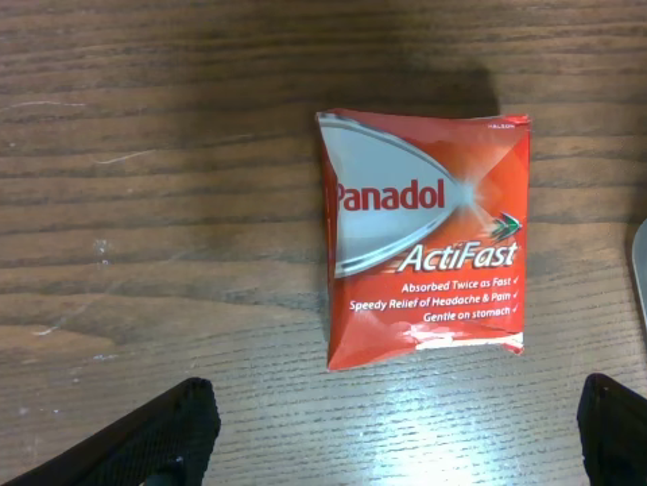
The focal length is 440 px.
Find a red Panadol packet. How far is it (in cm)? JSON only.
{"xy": [425, 174], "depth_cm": 13.6}
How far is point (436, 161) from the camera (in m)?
0.14
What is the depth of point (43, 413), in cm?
16.9
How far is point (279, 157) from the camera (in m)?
0.17
